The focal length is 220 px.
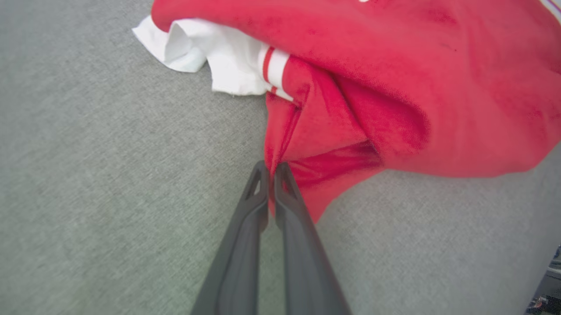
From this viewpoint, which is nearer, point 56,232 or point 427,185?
point 56,232

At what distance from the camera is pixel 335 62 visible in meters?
0.099

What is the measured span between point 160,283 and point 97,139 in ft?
0.291

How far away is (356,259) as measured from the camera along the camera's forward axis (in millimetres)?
118

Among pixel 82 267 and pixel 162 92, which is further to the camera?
pixel 162 92

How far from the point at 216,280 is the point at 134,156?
98mm

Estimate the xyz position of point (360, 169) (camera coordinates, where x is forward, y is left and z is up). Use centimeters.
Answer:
(12.3, -4.8, -1.1)

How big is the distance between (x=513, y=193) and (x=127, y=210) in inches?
9.85

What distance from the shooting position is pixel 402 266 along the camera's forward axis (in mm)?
121

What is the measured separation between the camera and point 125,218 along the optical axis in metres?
0.111

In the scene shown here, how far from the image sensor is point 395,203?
0.128 metres

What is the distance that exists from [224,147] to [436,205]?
13.7 centimetres

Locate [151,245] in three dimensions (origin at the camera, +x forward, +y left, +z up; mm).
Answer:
(108, 65, -49)

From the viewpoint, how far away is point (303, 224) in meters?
0.069

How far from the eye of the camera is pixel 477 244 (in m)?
0.131

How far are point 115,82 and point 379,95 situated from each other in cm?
15.8

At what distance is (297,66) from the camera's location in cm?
10.3

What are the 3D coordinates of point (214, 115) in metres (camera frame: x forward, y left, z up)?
(0.131, 0.039, 0.021)

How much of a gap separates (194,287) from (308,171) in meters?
0.083

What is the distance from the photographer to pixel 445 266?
125 mm

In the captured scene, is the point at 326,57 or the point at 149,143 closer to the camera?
the point at 326,57
